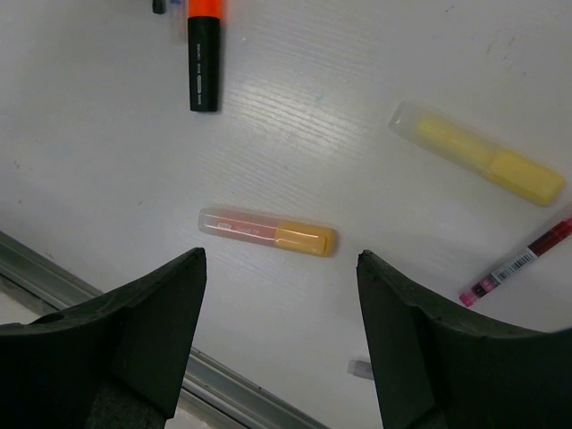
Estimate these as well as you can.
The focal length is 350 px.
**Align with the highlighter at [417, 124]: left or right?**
I'd say right.

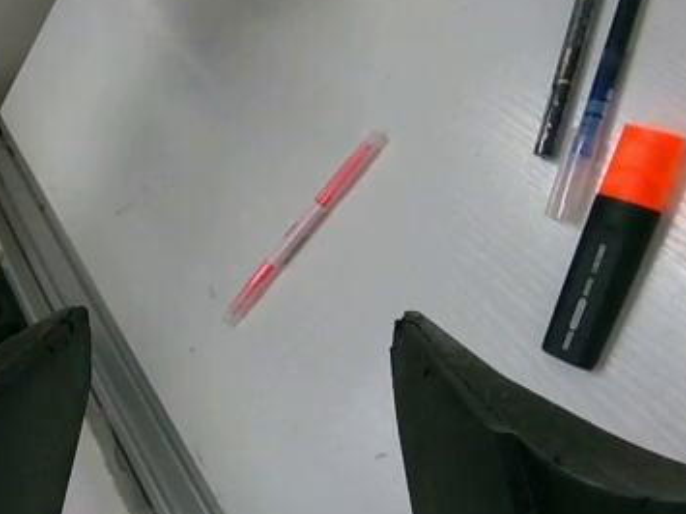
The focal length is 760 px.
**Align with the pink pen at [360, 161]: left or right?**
I'd say right.

